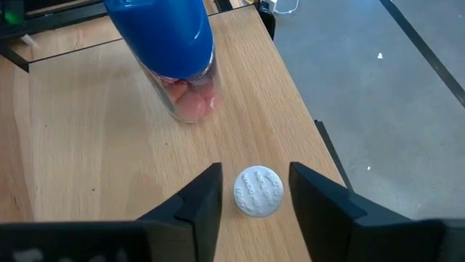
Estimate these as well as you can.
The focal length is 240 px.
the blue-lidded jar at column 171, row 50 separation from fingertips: 0.066 meters.
